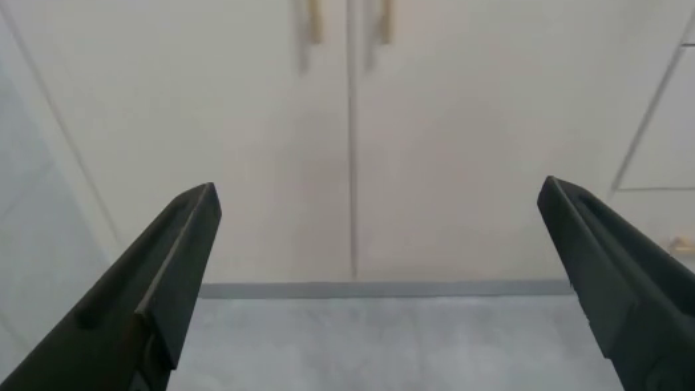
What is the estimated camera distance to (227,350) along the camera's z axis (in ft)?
2.48

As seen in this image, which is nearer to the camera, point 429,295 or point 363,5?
point 363,5

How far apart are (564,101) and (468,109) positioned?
0.12 meters

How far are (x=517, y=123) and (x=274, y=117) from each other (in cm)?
31.6

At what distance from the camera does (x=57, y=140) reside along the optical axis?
56.0 cm

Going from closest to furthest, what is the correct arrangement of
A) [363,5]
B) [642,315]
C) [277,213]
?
[642,315] < [363,5] < [277,213]

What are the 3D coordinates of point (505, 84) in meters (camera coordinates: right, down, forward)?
(0.195, -0.137, 0.537)

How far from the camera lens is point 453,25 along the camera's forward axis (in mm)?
490

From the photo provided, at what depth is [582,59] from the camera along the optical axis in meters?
0.52

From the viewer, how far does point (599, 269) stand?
0.09 m

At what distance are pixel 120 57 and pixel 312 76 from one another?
0.724 ft

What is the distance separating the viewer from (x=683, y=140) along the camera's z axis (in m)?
0.59

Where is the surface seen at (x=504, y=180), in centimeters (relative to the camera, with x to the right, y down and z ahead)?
(22.8, -2.2, 62.8)

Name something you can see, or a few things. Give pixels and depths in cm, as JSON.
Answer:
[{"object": "cabinet doors", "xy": [351, 116], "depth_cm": 55.4}]

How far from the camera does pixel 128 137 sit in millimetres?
562

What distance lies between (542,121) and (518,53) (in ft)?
0.35

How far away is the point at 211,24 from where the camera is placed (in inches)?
18.92

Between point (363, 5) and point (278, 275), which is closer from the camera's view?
point (363, 5)
